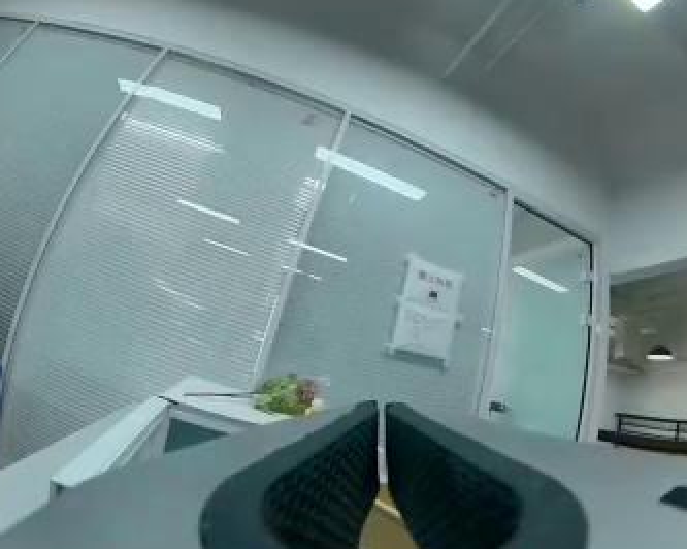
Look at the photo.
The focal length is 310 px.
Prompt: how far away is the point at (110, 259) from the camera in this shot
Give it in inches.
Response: Roughly 52.0 inches

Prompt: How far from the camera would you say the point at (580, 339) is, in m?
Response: Roughly 2.014 meters

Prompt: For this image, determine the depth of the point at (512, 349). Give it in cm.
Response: Roughly 180.7 centimeters

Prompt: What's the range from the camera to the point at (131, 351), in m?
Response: Roughly 1.286 meters

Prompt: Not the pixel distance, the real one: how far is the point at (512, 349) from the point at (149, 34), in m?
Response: Roughly 3.120 meters

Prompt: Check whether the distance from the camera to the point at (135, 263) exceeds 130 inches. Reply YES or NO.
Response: NO

